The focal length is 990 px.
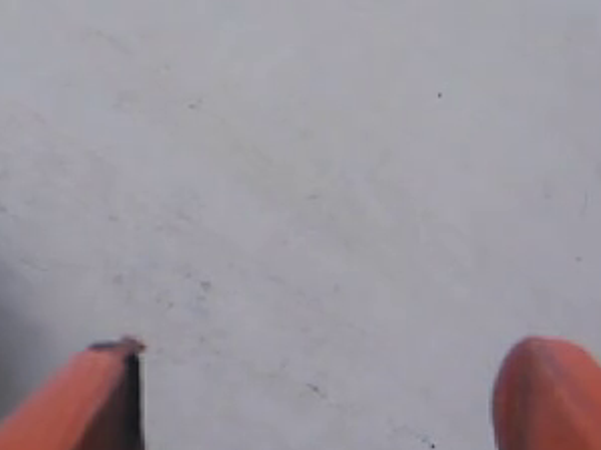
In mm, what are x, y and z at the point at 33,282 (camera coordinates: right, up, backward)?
(-101, -21, -382)

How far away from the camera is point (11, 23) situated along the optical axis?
40.2 centimetres

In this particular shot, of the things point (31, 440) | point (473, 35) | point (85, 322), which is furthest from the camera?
point (473, 35)

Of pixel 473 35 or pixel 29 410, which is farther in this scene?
pixel 473 35

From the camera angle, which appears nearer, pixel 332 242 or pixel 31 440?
pixel 31 440

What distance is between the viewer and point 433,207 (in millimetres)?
401

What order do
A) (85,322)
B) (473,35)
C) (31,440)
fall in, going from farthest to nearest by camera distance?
1. (473,35)
2. (85,322)
3. (31,440)

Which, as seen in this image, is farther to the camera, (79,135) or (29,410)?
(79,135)

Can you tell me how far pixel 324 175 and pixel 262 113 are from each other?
36 millimetres

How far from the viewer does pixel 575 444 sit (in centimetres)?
9.7

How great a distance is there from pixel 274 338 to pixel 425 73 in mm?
127

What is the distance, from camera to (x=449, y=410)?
1.264ft

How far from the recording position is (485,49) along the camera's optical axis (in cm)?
41.7

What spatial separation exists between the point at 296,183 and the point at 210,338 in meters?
0.070

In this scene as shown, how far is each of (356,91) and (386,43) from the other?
1.02 inches

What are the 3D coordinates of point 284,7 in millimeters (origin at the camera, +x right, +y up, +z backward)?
(-7, 92, -414)

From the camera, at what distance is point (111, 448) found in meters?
0.104

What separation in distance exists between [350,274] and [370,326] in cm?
2.2

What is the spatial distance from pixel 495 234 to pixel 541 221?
0.020 meters

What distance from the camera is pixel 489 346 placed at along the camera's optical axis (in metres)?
0.392

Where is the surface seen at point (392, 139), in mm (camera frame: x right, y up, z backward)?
(38, 35, -406)

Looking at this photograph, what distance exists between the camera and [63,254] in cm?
38.5

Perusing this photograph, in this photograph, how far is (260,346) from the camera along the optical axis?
384mm
